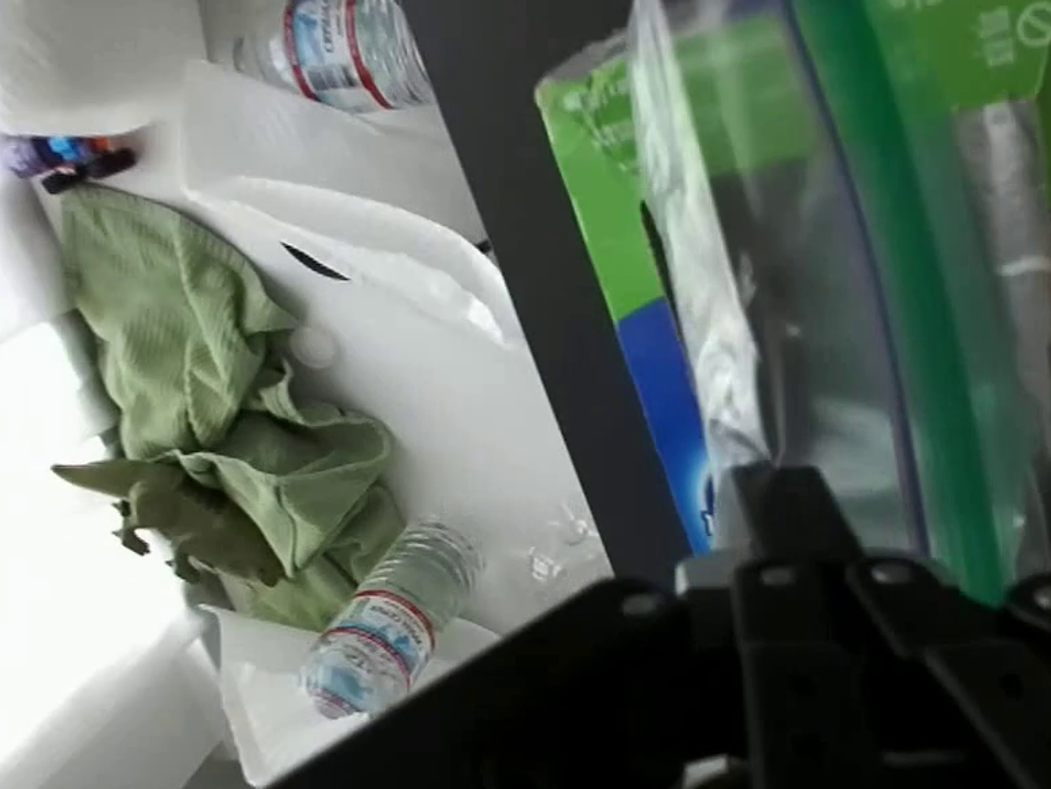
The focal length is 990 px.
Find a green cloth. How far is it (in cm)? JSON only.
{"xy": [245, 472], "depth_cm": 62.9}
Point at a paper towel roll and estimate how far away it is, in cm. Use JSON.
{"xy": [71, 2], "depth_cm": 46.7}
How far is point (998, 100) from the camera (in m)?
0.203
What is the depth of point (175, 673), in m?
0.772
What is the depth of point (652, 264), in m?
0.246
